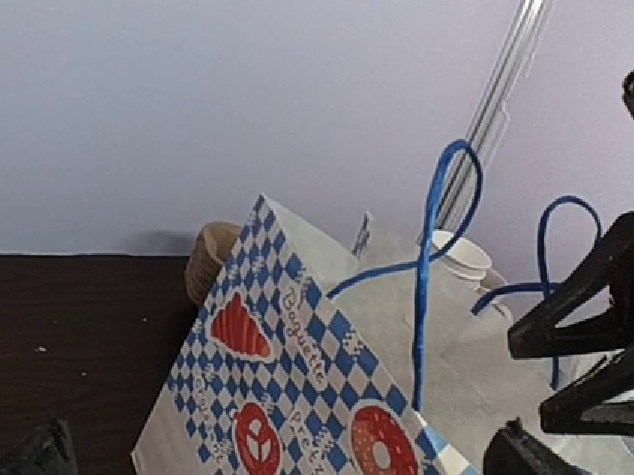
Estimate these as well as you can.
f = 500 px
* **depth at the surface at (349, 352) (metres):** 0.226
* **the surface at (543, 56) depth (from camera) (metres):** 0.862
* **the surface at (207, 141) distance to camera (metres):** 0.671
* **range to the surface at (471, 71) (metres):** 0.884
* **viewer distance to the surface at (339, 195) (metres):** 0.868
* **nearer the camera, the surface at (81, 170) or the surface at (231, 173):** surface at (81, 170)
